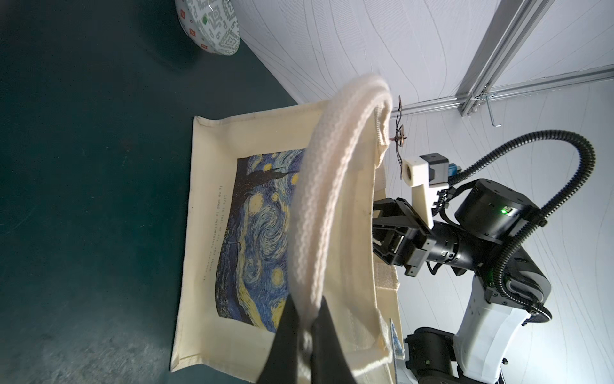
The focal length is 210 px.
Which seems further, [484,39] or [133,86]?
[484,39]

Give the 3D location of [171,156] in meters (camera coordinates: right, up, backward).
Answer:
(-0.194, 0.044, -0.314)

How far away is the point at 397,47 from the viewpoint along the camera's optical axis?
563mm

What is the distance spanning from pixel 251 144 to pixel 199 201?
0.126 meters

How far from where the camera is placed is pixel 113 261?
0.243m

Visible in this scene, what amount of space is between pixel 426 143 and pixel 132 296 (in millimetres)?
939

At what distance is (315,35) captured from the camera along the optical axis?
1.711 feet

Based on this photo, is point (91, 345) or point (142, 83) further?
point (142, 83)

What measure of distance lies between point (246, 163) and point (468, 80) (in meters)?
0.790

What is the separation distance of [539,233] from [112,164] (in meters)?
1.061

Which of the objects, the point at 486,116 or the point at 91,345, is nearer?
the point at 91,345

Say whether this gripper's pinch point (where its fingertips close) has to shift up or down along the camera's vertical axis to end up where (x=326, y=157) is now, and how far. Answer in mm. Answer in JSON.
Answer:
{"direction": "up", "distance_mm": 61}

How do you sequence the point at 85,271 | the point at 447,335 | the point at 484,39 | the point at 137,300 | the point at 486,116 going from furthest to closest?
the point at 486,116
the point at 484,39
the point at 447,335
the point at 137,300
the point at 85,271

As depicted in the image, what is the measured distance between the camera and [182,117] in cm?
33.5

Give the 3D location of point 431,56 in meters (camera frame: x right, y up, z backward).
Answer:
(0.352, 0.342, -0.593)

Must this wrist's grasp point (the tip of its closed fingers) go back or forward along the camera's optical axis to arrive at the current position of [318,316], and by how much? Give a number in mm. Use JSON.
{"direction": "back", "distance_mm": 19}

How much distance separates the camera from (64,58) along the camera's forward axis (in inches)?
8.53

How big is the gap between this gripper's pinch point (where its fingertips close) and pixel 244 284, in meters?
0.183

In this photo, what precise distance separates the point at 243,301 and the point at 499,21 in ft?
2.386

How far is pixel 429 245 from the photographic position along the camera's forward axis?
0.269m

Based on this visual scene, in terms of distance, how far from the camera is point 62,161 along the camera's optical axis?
0.210 metres

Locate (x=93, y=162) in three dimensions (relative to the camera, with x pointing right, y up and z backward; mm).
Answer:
(-228, 28, -233)

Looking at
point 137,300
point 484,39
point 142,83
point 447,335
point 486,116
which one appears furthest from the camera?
point 486,116

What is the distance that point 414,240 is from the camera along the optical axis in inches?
10.91

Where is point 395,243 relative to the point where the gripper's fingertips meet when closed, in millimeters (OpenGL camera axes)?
(119, -16, -186)

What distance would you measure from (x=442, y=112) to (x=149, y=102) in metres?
0.932

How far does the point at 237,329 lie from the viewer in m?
0.261
